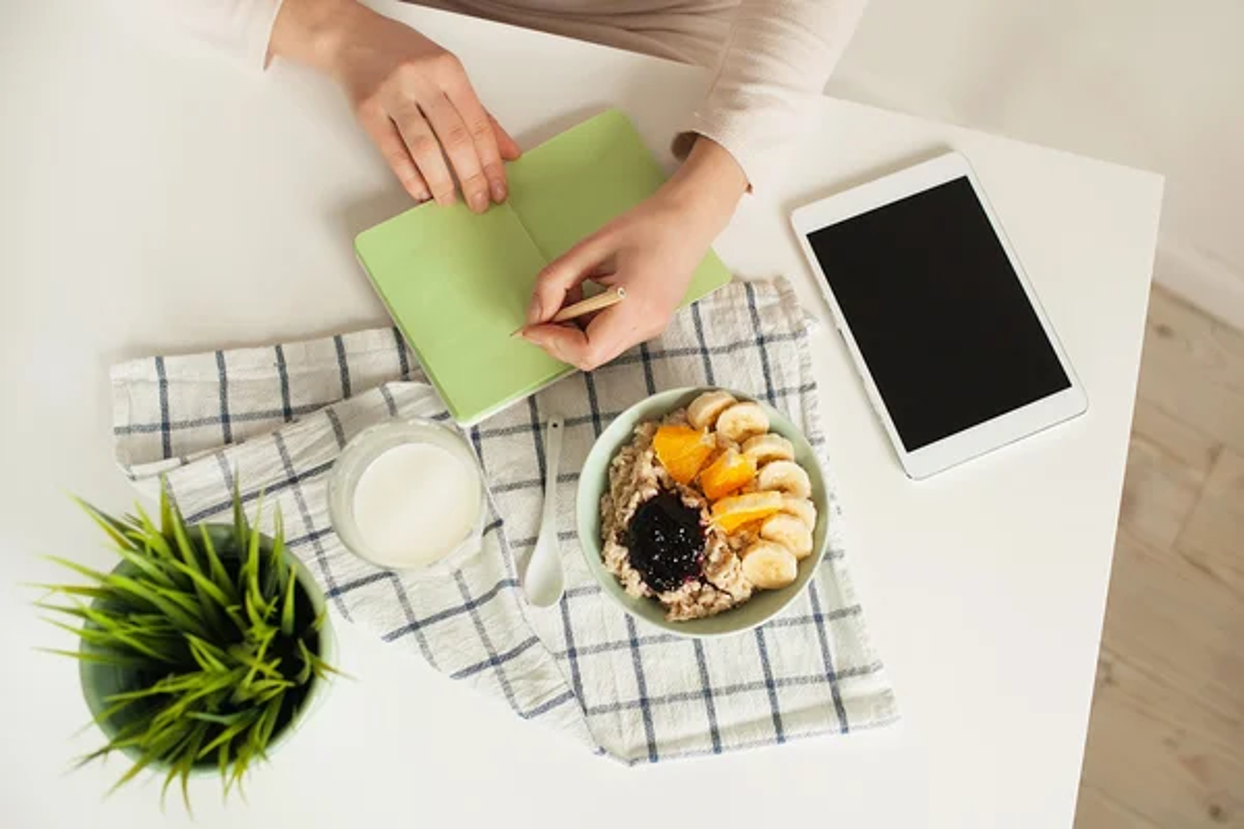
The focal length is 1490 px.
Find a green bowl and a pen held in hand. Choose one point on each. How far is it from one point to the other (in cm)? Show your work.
Green bowl: pixel (649, 606), depth ≈ 93.0 cm
Pen held in hand: pixel (587, 305), depth ≈ 94.4 cm
Difference across the image ≈ 19.3 cm
Depth difference = 94.4 - 93.0 = 1.4 cm
Distance = √(difference across the image² + depth difference²) = √(19.3² + 1.4²) = 19.4 cm
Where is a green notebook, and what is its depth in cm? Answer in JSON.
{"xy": [504, 260], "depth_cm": 100.4}
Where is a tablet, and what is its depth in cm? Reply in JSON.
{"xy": [938, 316], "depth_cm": 102.2}
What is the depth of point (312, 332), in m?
1.01
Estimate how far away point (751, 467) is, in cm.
92.0
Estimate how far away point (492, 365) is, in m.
0.98
